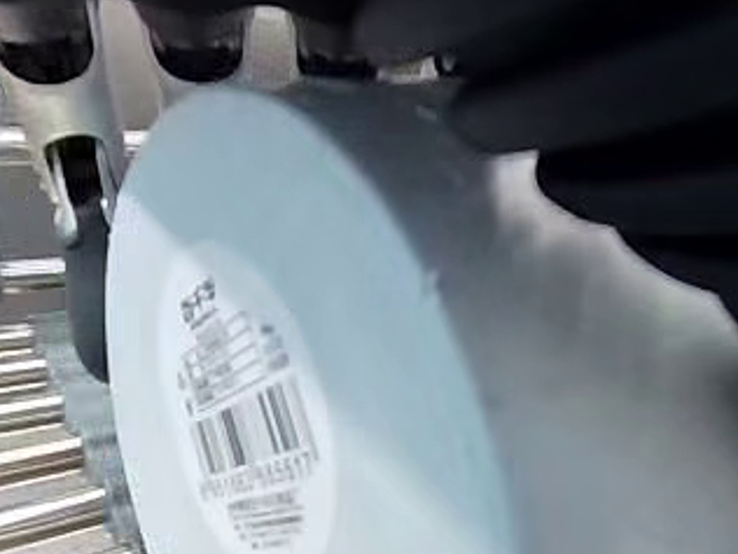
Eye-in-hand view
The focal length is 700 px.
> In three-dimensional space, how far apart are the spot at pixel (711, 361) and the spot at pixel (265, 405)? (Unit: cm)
Approx. 5.2cm
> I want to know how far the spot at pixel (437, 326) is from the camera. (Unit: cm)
Approx. 6.7cm
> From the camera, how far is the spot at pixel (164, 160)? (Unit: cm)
Approx. 9.9cm
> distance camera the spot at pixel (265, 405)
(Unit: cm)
Approx. 8.6cm
